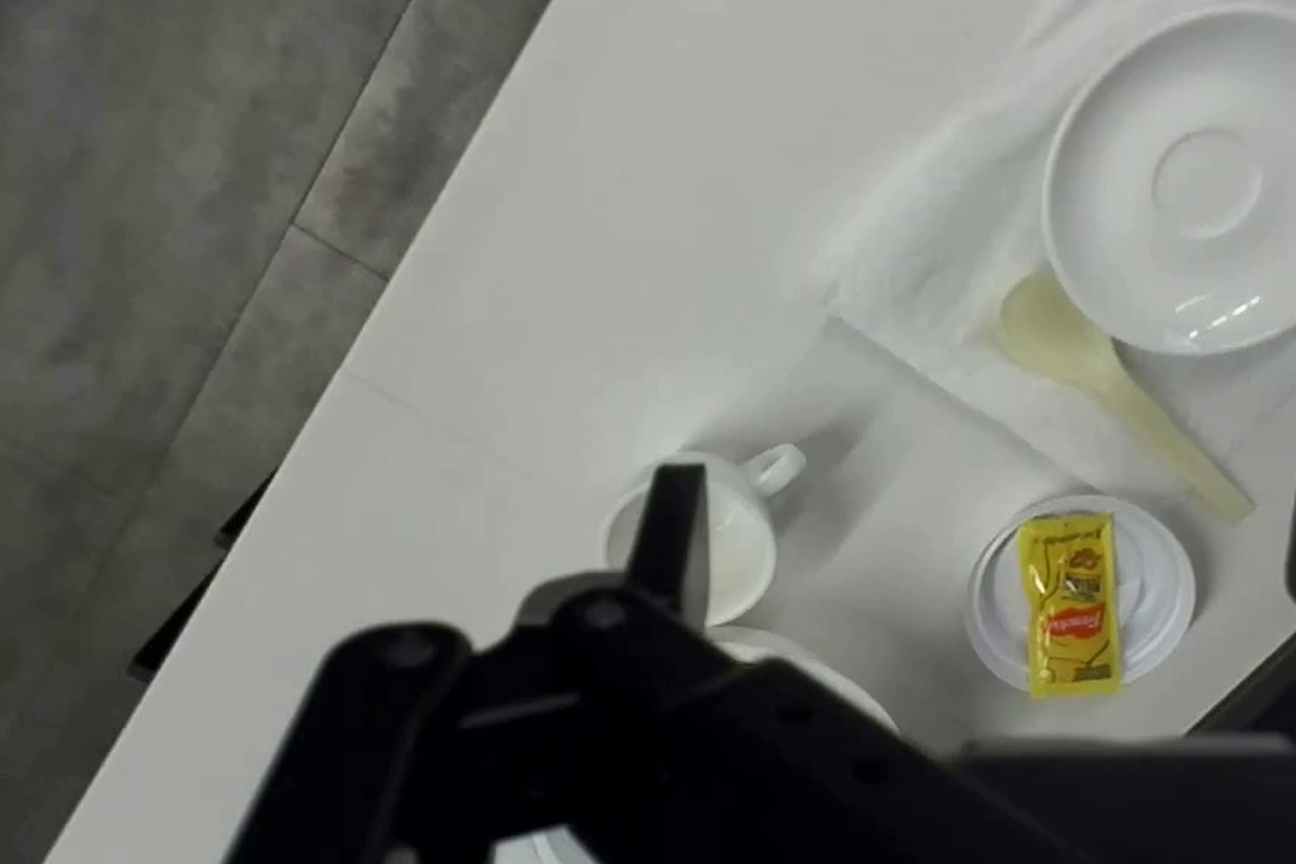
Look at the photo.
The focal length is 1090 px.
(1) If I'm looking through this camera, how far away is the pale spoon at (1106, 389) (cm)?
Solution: 40.7 centimetres
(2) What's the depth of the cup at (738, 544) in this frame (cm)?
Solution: 41.4 centimetres
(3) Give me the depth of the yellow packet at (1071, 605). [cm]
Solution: 43.9 centimetres
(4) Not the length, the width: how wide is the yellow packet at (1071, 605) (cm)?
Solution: 3.5 centimetres
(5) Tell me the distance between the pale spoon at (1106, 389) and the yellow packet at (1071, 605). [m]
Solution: 0.093 metres
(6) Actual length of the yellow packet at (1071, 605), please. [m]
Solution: 0.075 metres
